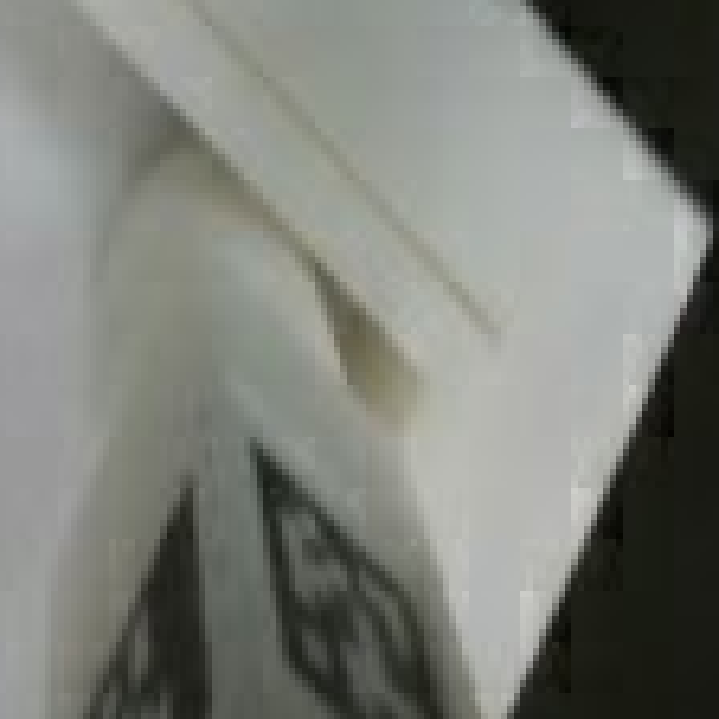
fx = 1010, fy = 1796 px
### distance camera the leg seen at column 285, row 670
0.071 metres

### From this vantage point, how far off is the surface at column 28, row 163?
0.139 metres

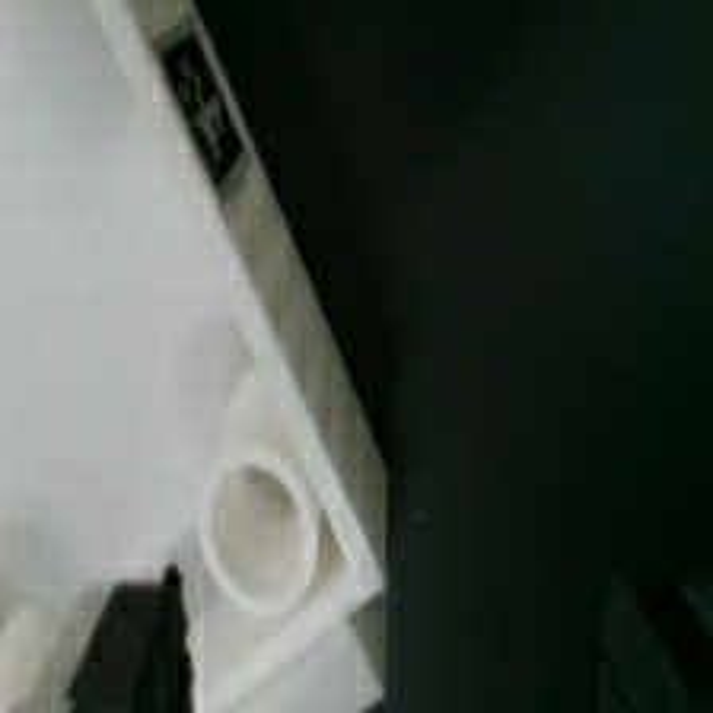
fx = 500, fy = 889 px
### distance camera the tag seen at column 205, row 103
0.121 metres

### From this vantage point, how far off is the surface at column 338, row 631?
0.149 metres

